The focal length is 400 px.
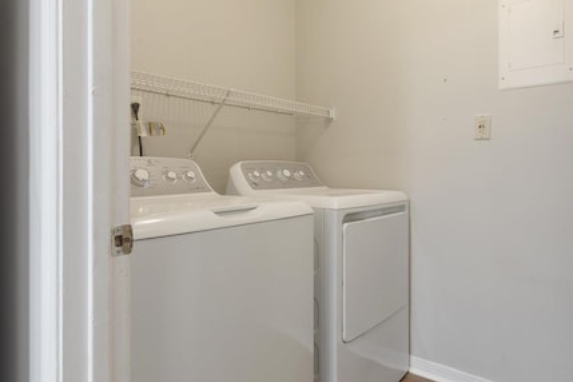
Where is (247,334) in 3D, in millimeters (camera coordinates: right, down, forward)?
(-111, 421, 1198)

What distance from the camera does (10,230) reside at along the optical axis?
91 centimetres

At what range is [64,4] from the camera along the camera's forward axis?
2.41ft

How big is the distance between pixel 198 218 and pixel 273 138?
1535 mm

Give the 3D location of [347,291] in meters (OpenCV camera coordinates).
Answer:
(0.25, 0.41, 1.64)

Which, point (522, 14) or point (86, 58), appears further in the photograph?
point (522, 14)

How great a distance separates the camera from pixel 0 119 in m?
0.95

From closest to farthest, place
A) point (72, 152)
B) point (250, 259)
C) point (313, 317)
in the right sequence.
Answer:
point (72, 152) → point (250, 259) → point (313, 317)

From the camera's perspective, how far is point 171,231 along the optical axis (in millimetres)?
1009

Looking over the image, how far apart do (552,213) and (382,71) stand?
111cm

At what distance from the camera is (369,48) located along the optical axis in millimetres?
2266

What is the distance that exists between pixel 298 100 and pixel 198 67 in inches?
29.7

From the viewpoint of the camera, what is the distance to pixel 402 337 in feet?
6.76

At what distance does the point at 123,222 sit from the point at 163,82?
3.98 ft

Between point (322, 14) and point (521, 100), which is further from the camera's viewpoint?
point (322, 14)

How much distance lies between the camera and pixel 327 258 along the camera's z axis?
1589 mm

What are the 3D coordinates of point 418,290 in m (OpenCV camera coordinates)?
(0.70, 0.53, 2.11)

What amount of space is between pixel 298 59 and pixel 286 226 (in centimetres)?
164

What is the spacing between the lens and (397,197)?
2.00 meters

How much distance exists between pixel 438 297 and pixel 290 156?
4.09 ft

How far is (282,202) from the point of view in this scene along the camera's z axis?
1.39 meters

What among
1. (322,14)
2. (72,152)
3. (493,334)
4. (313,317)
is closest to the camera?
(72,152)
